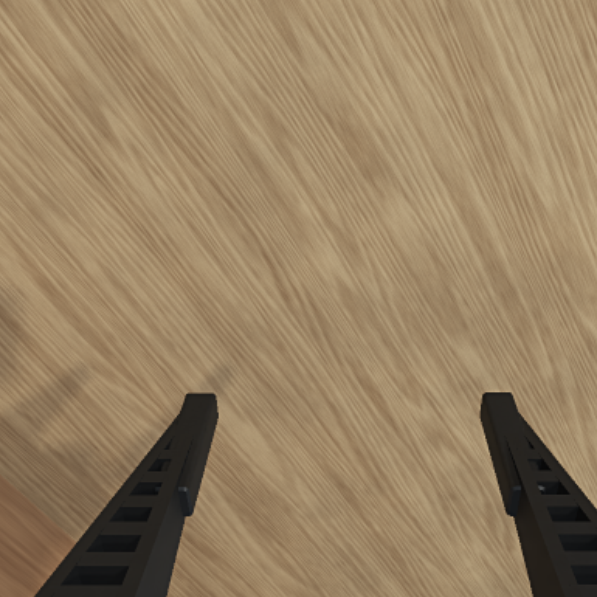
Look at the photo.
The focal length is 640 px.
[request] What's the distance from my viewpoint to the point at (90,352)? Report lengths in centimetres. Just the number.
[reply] 35.2
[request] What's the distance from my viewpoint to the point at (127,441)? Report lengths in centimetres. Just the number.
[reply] 38.2
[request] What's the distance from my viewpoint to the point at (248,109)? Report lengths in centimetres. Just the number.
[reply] 28.2
